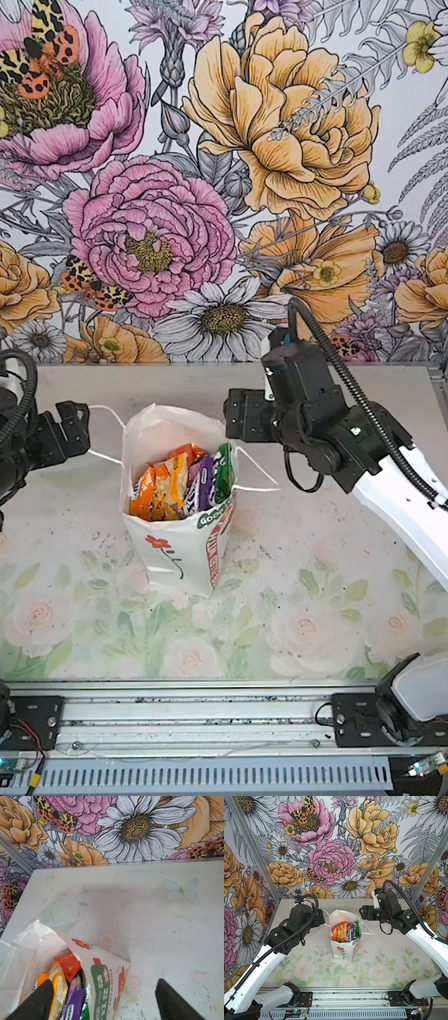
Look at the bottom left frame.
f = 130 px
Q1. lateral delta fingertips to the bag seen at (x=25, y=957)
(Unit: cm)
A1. Left: 14.9 cm

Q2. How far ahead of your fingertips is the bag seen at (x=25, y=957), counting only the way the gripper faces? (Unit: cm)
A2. 12.2 cm

